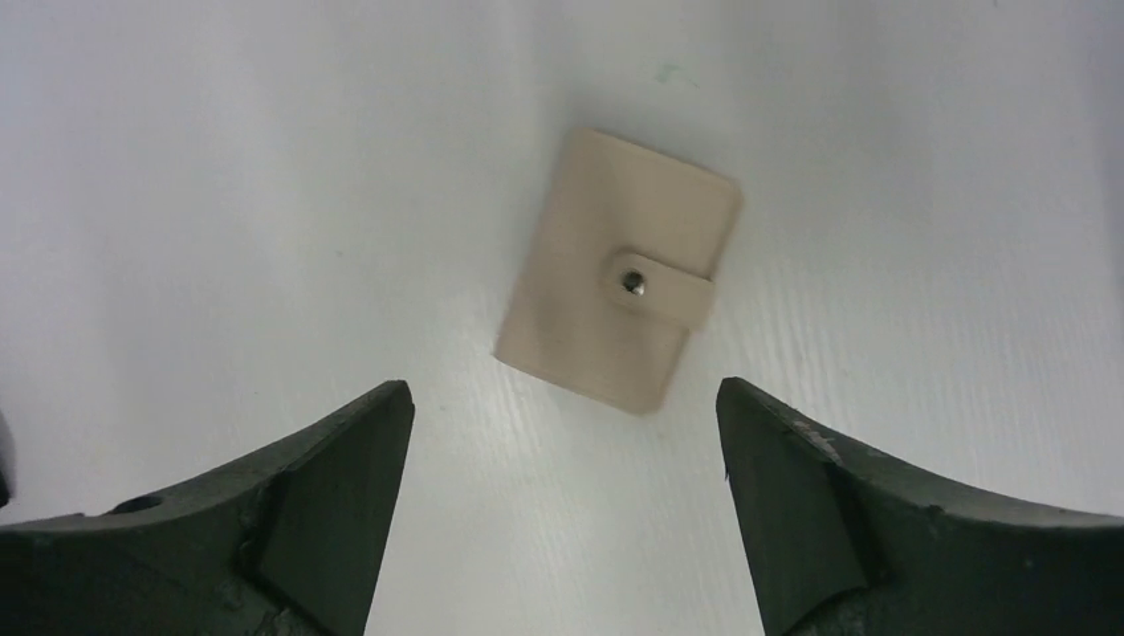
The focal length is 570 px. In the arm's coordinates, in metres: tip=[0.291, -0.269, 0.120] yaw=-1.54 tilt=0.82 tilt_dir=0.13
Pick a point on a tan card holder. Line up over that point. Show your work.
Tan card holder: at (614, 288)
Spot straight below the gripper: (590, 344)
Error right in the picture ≈ 0.011 m
Error up in the picture ≈ 0.025 m
Picture right, in the arm's axes = (cos(yaw), sin(yaw)) = (cos(-1.54), sin(-1.54)) = (0.031, -1.000)
Picture up, in the arm's axes = (-sin(yaw), cos(yaw)) = (1.000, 0.031)
Move = error right × picture right + error up × picture up = 0.011 × (0.031, -1.000) + 0.025 × (1.000, 0.031) = (0.025, -0.010) m
New position = tip + move = (0.291, -0.269) + (0.025, -0.010) = (0.316, -0.279) m
Distance to move = √(0.025² + (-0.010)²) = 0.027 m
Lined up already (within 0.02 m)? 0.027 ≥ 0.02, so no
